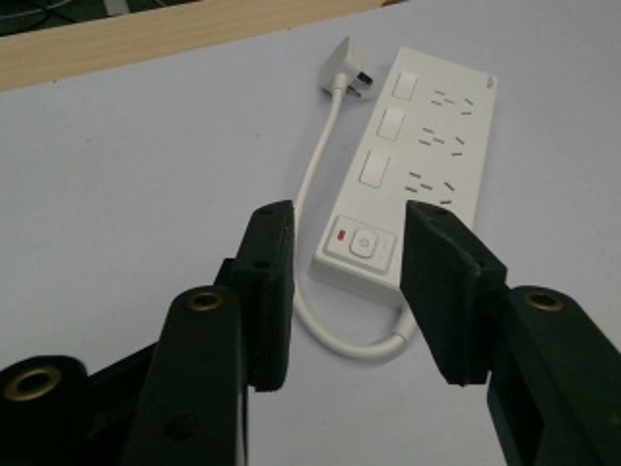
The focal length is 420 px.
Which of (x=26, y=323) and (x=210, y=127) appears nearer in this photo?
(x=26, y=323)

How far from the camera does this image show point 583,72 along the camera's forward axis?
1.279ft

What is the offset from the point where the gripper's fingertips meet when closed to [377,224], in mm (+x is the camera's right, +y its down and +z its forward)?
(28, -7, 142)

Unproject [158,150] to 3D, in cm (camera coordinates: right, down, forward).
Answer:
(-10.8, -5.8, 30.0)

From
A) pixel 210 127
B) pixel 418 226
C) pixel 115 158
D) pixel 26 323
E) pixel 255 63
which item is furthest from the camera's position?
pixel 255 63

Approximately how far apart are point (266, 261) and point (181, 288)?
18.1 centimetres

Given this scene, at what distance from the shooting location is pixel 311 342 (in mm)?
237

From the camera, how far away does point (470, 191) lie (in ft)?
0.889

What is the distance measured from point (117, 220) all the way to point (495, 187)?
26.2cm

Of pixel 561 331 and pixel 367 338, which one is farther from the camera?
pixel 367 338

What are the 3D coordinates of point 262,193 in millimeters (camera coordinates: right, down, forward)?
(-32, -27, 289)

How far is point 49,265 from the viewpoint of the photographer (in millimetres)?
249

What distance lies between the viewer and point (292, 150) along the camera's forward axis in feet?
1.019

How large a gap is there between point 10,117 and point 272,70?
19.7cm

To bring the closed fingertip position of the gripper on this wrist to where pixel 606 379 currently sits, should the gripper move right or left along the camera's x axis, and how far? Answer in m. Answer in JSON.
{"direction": "right", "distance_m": 0.028}

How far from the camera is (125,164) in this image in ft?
0.957

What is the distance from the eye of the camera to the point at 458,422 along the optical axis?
0.221 meters

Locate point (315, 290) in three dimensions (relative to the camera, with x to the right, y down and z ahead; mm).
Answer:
(3, 34, 254)

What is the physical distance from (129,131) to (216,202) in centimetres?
9.1

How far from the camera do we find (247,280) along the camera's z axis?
0.079 meters

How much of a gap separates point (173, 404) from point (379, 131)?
26.4 cm

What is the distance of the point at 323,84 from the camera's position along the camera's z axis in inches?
13.24

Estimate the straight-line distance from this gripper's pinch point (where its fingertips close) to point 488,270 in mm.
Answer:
39

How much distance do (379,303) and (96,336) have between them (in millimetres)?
160

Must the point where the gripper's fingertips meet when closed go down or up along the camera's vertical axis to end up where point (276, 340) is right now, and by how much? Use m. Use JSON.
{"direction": "down", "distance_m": 0.019}

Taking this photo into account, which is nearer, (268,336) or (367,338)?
(268,336)

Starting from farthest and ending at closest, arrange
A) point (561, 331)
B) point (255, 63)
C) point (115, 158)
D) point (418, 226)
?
point (255, 63) > point (115, 158) > point (418, 226) > point (561, 331)
